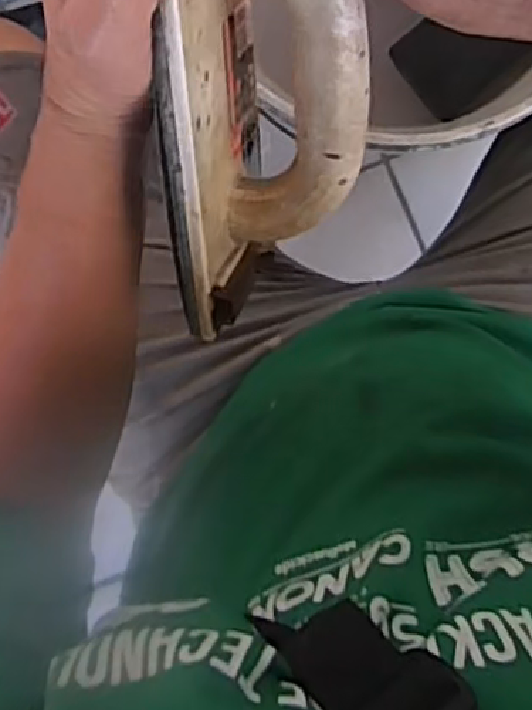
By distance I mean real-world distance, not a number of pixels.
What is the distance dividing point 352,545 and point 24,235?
0.630 feet

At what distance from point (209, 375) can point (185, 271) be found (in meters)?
0.202

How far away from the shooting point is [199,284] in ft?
1.203

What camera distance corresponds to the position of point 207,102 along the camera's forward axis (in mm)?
324

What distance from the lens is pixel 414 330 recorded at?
492mm

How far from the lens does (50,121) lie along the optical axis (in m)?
0.339

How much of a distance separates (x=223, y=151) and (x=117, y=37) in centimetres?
8.2

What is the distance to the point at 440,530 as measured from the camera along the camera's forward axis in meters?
0.358

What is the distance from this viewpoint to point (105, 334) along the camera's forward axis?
0.407 m

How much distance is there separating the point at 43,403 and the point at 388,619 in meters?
0.188

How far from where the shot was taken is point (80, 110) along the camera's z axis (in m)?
0.327

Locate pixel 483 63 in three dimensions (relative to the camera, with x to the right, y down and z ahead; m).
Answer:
(0.165, -0.222, 0.604)

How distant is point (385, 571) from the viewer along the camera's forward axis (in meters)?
0.331

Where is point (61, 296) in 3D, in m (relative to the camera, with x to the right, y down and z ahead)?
(-0.093, -0.029, 0.386)

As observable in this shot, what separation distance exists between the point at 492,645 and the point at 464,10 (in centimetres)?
21.0

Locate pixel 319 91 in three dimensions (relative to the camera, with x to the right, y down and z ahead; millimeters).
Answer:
(21, -103, 314)

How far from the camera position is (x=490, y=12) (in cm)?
26.9

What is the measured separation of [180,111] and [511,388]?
237 mm
